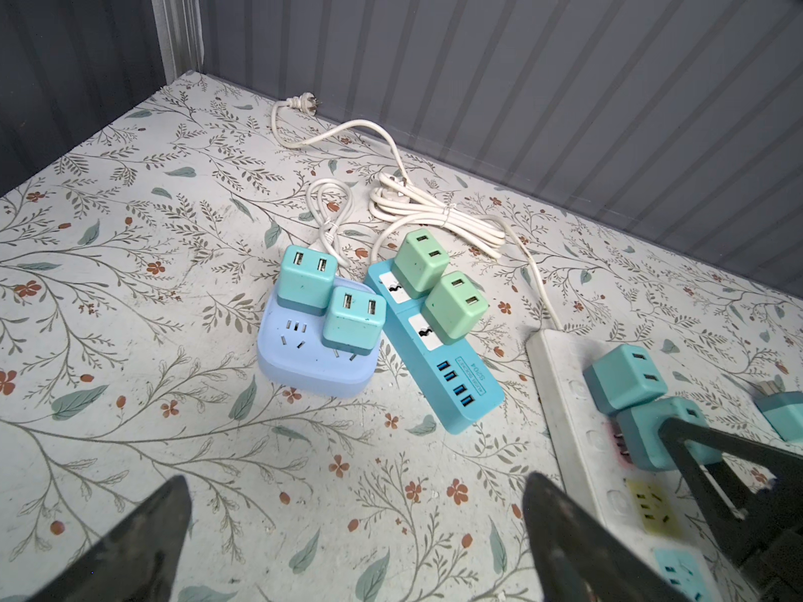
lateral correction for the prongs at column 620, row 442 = Right
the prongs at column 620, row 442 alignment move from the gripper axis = Right 22.2 centimeters, then down 13.6 centimeters
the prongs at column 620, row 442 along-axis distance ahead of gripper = 13.8 centimeters
